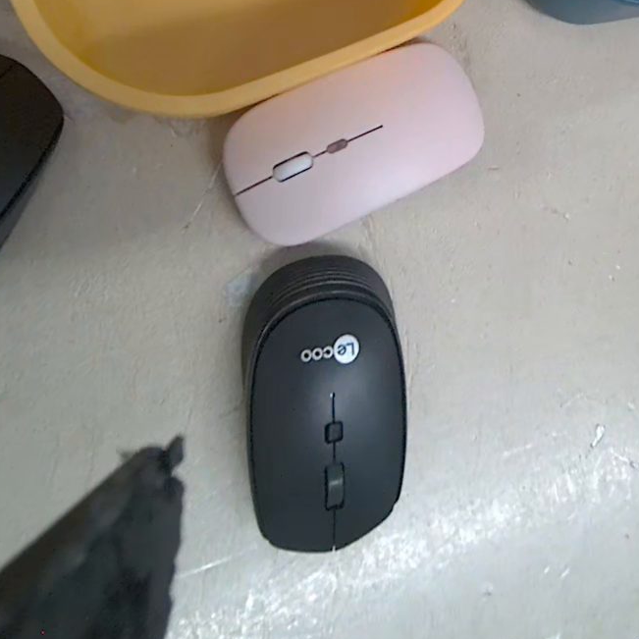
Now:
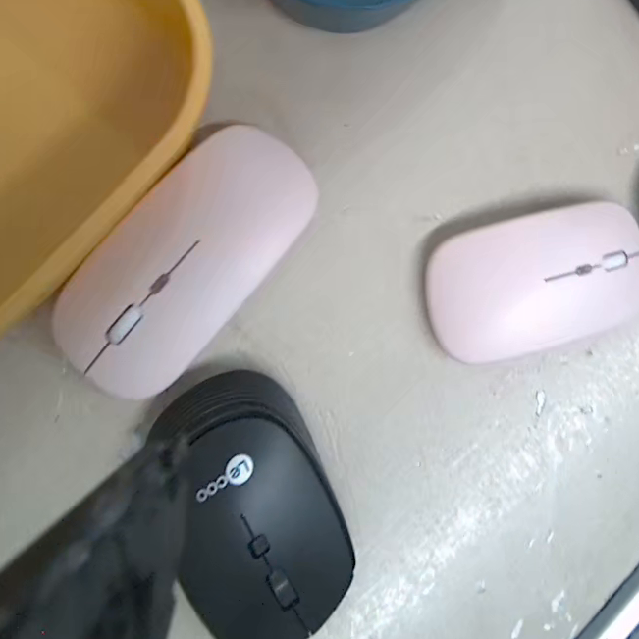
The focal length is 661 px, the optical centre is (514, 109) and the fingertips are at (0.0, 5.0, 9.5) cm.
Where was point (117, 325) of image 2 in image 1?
[286, 164]
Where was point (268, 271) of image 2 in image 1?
[418, 187]
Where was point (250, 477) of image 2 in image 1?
[352, 361]
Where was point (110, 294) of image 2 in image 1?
[290, 135]
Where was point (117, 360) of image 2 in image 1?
[269, 197]
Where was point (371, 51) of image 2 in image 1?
[561, 44]
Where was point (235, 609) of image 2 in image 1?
[283, 485]
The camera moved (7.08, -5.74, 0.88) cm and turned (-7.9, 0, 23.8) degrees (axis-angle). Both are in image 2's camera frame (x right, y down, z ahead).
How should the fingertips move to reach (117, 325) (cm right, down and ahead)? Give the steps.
In image 1: (286, 164)
Lens distortion: small
Without the rotation = (286, 164) rotated by (7.9, 0, -23.8) degrees = (311, 162)
Shift in x = 311 - 117 = 194 px
Pixels from centre = 311 - 514 = -203 px
Depth = (focal length × move right - pixels from centre × move ahead) / shift = (661 × 7.08 - (-203) × 0.88) / 194 = (4679.88 - (-178.64)) / 194 = 4858.52 / 194 = 25.0 cm
Right of the camera ≈ -15.0 cm
Down from the camera ≈ 7.7 cm
Offset = (right, down, depth) - fingertips = (-15.0, 7.7, 25.0) - (0.0, 5.0, 9.5) = (-15.0, 2.7, 15.5) cm
Would the fingertips close on that exact spot? no
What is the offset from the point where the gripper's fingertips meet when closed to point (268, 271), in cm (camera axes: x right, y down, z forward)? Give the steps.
In image 1: (418, 187)
Lens distortion: small
Without the rotation = (418, 187) rotated by (7.9, 0, -23.8) degrees = (440, 130)
Shift in x = 440 - 268 = 172 px
Pixels from centre = 440 - 514 = -74 px
Depth = (focal length × move right - pixels from centre × move ahead) / shift = (661 × 7.08 - (-74) × 0.88) / 172 = (4679.88 - (-65.12)) / 172 = 4745 / 172 = 27.6 cm
Right of the camera ≈ -10.3 cm
Down from the camera ≈ 6.4 cm
Offset = (right, down, depth) - fingertips = (-10.3, 6.4, 27.6) - (0.0, 5.0, 9.5) = (-10.3, 1.4, 18.1) cm
Would the fingertips close on that exact spot? no
